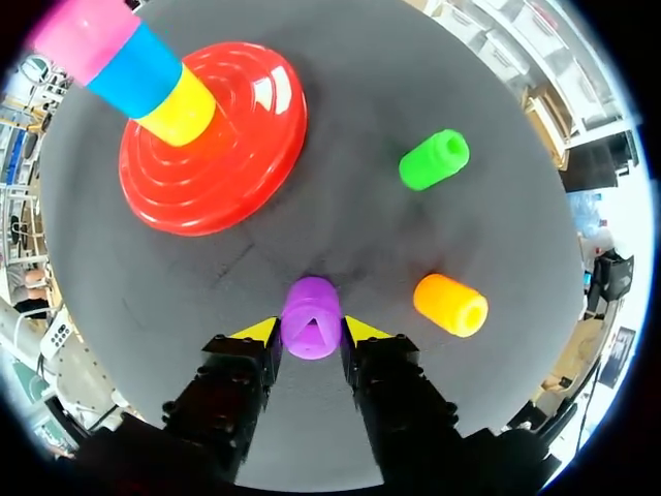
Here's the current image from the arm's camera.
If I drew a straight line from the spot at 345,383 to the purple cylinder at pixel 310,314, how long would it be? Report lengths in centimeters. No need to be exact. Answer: Roughly 10 centimeters.
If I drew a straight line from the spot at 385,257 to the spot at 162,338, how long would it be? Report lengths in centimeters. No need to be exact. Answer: Roughly 21 centimeters.
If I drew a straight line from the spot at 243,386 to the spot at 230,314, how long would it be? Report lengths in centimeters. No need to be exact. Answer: Roughly 9 centimeters.
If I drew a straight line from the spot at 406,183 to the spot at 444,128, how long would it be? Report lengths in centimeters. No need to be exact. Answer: Roughly 7 centimeters.
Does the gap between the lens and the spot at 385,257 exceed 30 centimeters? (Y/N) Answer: N.
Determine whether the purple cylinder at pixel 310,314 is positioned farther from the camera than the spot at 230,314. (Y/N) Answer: N.
